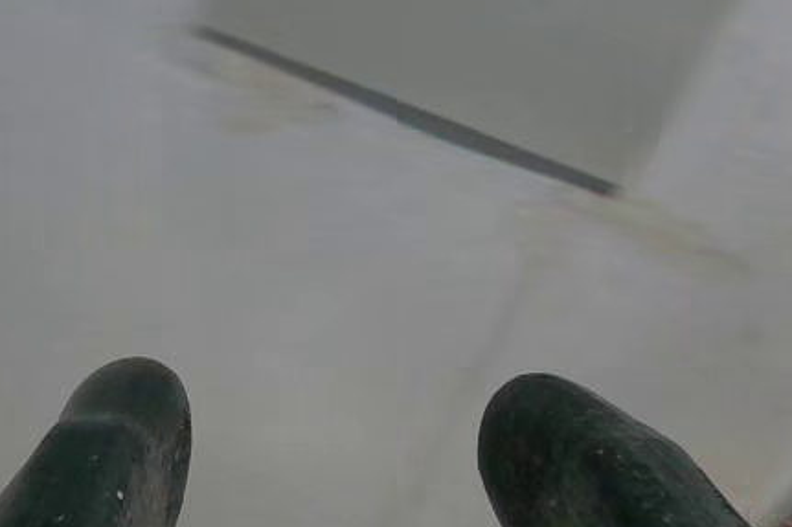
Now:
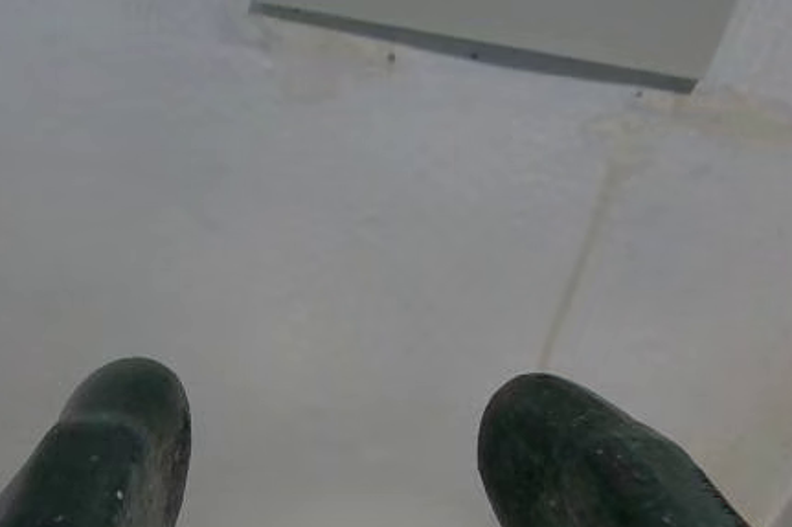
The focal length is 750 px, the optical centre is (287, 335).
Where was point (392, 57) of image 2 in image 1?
[329, 106]
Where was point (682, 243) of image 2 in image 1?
[596, 344]
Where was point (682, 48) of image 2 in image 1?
[612, 151]
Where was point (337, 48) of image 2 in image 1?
[275, 86]
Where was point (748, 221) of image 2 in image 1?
[664, 335]
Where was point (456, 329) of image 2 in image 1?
[360, 384]
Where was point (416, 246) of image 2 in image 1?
[329, 294]
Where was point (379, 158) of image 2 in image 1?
[303, 200]
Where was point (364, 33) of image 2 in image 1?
[303, 77]
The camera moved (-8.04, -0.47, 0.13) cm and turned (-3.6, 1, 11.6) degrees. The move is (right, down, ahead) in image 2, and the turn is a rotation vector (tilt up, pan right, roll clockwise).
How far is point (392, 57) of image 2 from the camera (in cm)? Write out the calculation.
Match in image 1: (329, 106)
Lens distortion: small
With the camera's turn undone = (329, 106) rotated by (3.6, -1, -11.6) degrees = (264, 51)
Shift in x = 264 - 392 = -128 px
Pixels from centre = 264 - 287 = -23 px
Depth = (focal length * move right - pixels from centre * move ahead) / shift = (750 * (-8.04) - (-23) * 0.13) / (-128) = (-6030 - (-2.99)) / (-128) = -6027.01 / (-128) = 47.1 cm
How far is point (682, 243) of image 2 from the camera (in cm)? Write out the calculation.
Match in image 1: (596, 344)
Lens distortion: small
With the camera's turn undone = (596, 344) rotated by (3.6, -1, -11.6) degrees = (573, 236)
Shift in x = 573 - 682 = -109 px
Pixels from centre = 573 - 287 = 286 px
Depth = (focal length * move right - pixels from centre * move ahead) / shift = (750 * (-8.04) - 286 * 0.13) / (-109) = (-6030 - 37.18) / (-109) = -6067.18 / (-109) = 55.7 cm
